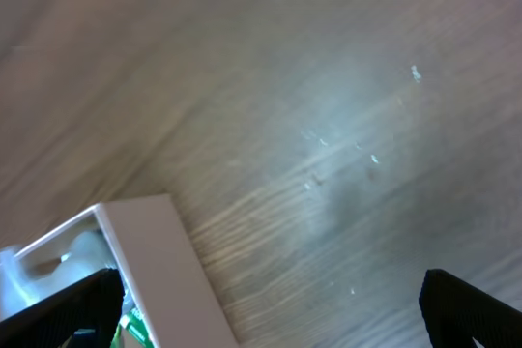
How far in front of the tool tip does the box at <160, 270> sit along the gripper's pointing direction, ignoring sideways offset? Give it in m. 0.157
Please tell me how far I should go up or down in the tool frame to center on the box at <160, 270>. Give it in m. down: 0.134
